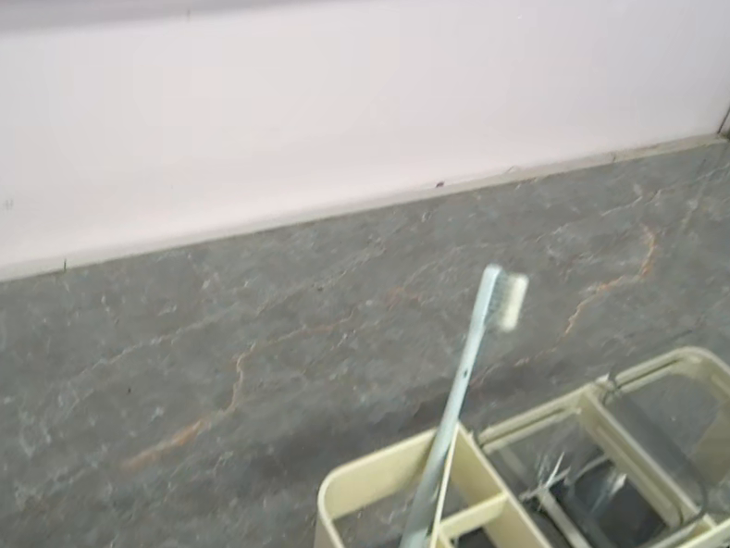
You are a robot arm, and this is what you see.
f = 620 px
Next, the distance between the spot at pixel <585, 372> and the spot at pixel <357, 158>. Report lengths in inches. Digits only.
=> 10.7
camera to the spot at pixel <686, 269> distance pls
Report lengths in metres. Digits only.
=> 0.558
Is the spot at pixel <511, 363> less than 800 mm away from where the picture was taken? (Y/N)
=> Y
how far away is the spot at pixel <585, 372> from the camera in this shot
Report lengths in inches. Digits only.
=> 18.0
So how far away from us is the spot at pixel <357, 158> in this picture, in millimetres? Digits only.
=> 595
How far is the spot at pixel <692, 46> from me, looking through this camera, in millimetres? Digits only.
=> 700
